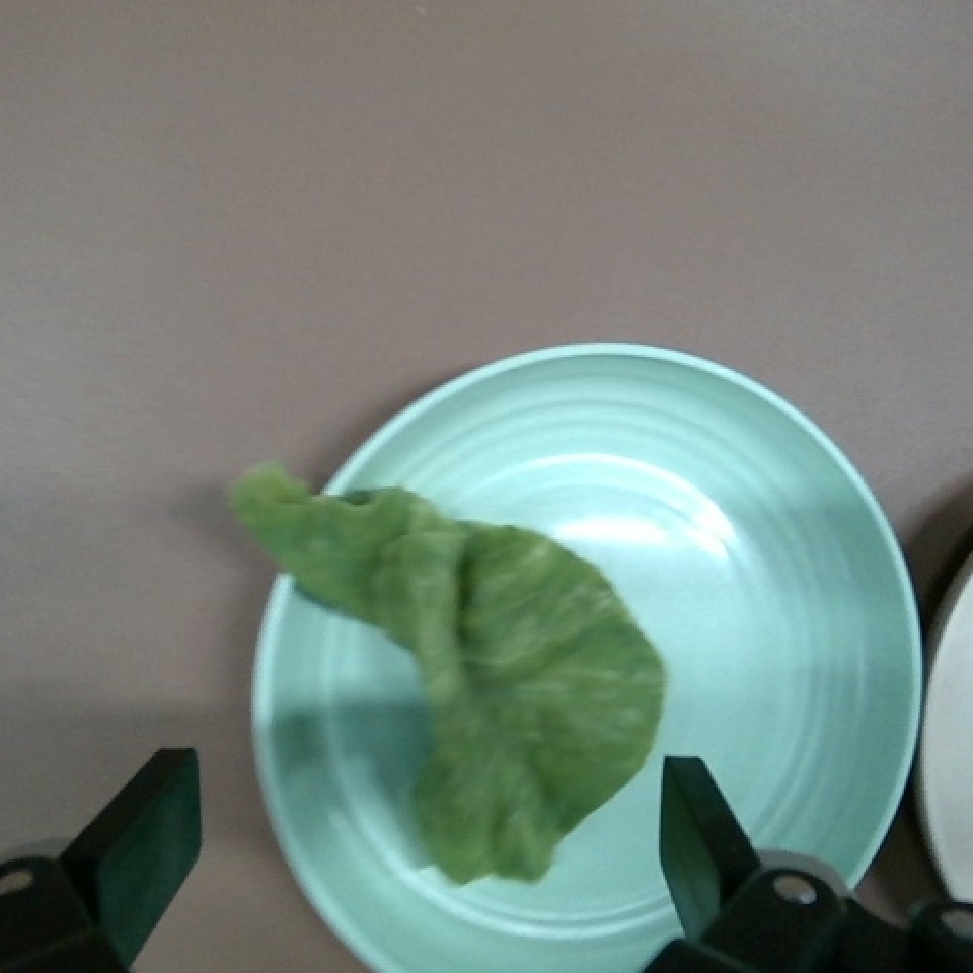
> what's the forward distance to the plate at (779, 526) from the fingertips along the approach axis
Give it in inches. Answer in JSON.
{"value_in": 3.2}
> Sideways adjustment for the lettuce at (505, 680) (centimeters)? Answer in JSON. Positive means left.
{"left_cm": -1.7}
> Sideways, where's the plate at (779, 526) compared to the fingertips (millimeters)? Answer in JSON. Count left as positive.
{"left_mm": -102}
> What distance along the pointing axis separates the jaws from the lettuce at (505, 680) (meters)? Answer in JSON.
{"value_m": 0.061}
